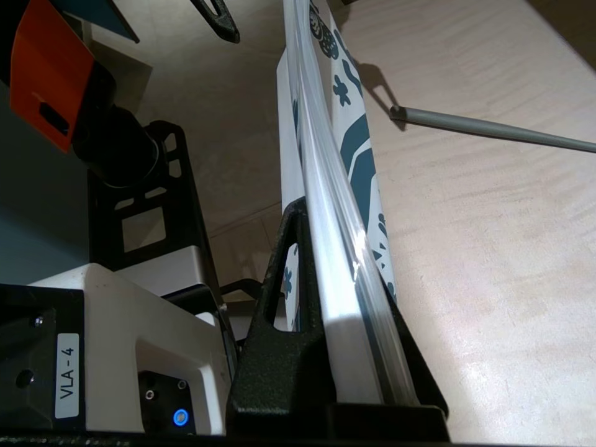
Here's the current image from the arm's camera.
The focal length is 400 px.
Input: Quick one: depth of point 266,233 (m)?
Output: Around 1.192 m.
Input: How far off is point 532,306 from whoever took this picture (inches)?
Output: It's about 9.8 in away.
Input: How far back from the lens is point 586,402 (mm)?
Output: Estimated at 221 mm.
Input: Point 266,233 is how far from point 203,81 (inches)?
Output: Looks like 29.6 in.
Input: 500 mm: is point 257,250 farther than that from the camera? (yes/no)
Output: yes
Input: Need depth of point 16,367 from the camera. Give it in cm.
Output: Close to 18.6 cm.
